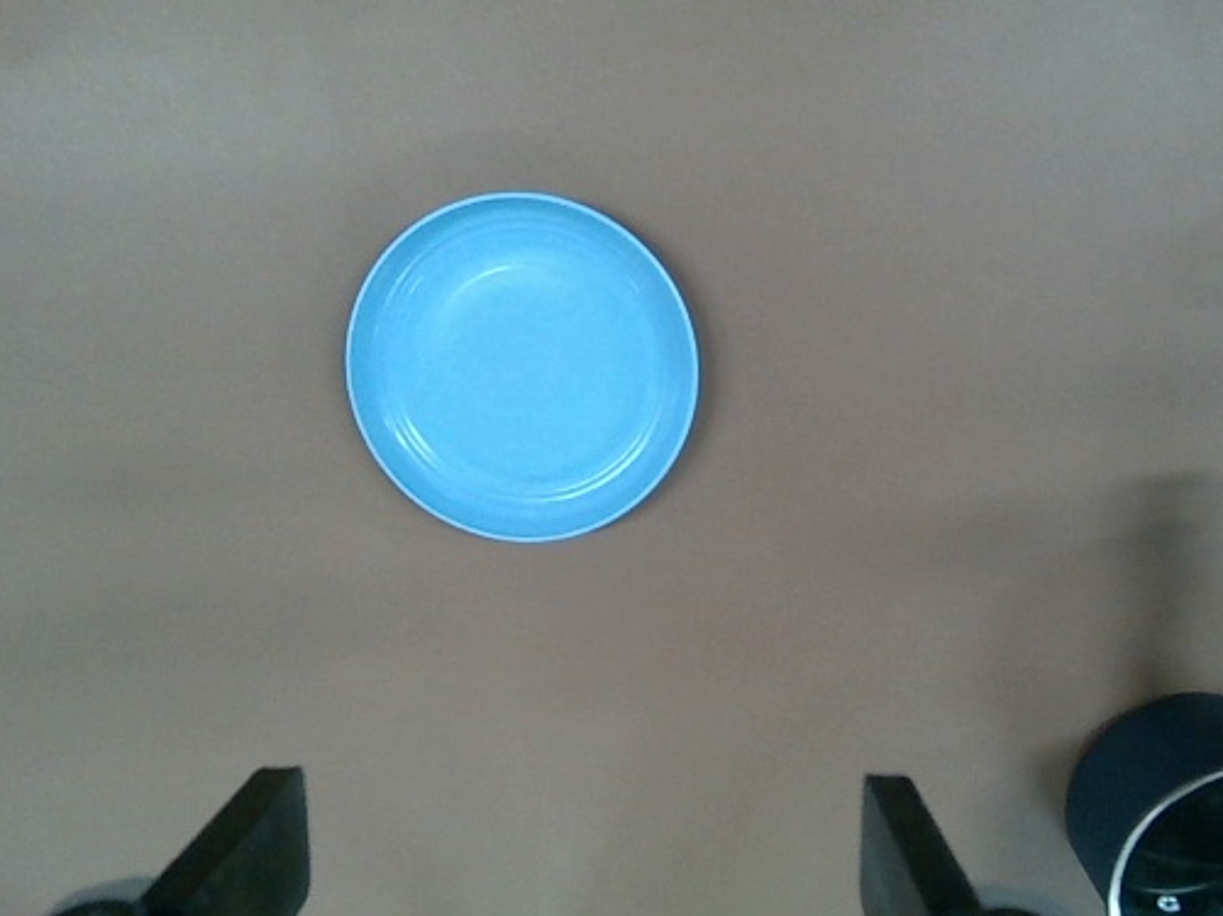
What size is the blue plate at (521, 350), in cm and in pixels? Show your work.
Real size: about 20.0 cm
Edge pixels: (347, 367), (696, 367)
Size in pixels = 696 - 347 = 349 px
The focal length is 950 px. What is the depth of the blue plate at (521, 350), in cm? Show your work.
Depth = focal length * real size / size in pixels = 950 * 20.0 / 349 = 54.4 cm
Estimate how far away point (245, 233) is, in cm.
54.0
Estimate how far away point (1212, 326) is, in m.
0.542
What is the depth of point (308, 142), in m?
0.526
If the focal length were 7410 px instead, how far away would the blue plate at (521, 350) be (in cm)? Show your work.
Depth = focal length * real size / size in pixels = 7410 * 20.0 / 349 = 424.6 cm
